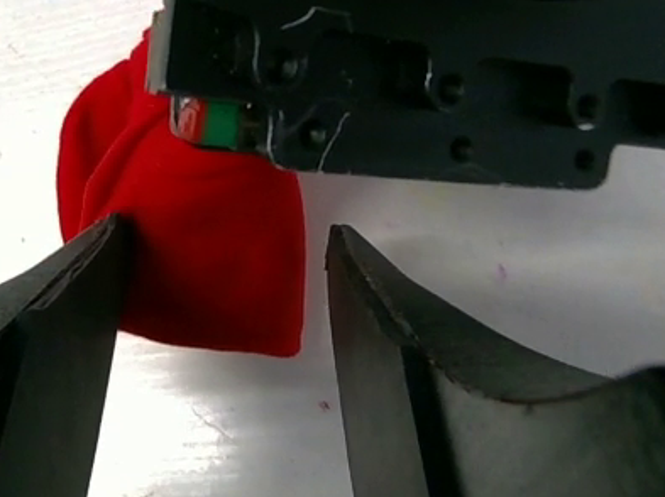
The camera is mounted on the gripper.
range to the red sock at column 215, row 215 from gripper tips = 0.5 centimeters
